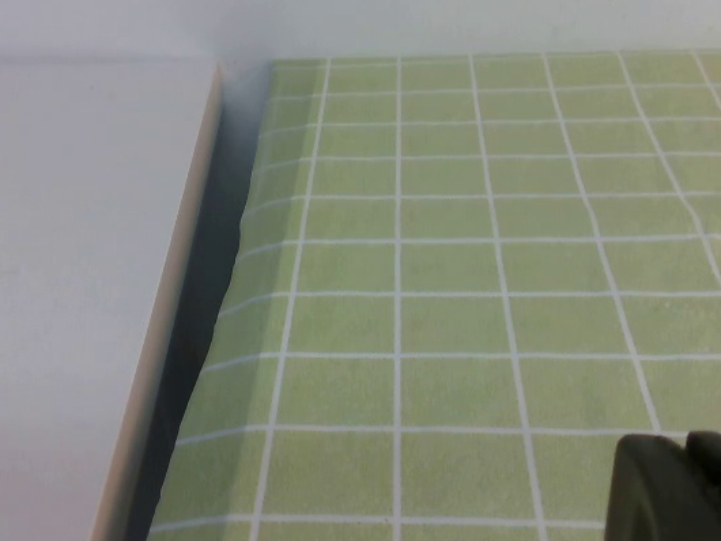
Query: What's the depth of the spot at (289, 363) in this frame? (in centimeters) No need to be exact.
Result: Approximately 35 cm
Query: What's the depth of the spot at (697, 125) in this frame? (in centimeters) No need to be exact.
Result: Approximately 49 cm
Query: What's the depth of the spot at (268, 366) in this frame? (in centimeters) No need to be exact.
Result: Approximately 35 cm
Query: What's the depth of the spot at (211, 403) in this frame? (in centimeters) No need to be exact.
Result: Approximately 33 cm
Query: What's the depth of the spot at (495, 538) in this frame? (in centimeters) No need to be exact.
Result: Approximately 28 cm
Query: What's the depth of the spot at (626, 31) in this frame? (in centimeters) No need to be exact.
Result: Approximately 57 cm
